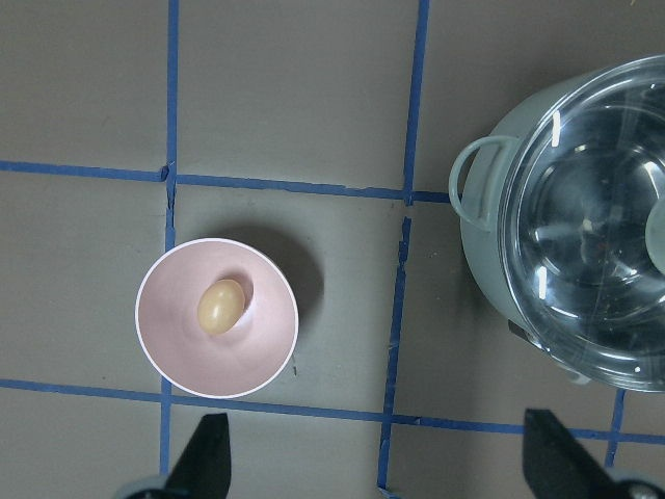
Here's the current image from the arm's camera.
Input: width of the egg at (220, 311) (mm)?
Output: 44 mm
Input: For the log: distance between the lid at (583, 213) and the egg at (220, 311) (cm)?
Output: 35.4 cm
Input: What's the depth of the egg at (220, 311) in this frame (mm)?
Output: 473 mm
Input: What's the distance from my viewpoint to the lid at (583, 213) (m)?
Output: 0.443 m
